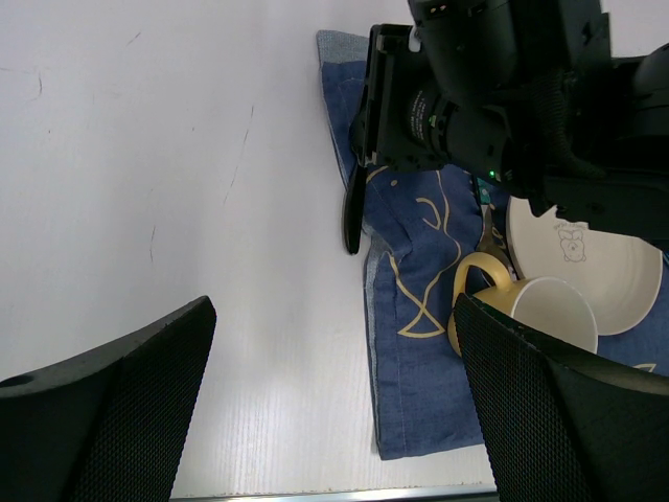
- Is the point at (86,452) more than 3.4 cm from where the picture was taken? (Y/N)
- Y
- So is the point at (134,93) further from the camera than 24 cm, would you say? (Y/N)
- Y
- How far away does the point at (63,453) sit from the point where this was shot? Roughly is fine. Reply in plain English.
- The camera sees the point at (63,453) at a depth of 7 cm.
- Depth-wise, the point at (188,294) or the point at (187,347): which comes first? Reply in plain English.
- Looking at the point at (188,294) and the point at (187,347), what sits nearer the lens is the point at (187,347).
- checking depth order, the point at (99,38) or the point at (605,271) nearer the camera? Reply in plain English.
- Comparing the point at (99,38) with the point at (605,271), the nearer to the camera is the point at (99,38).
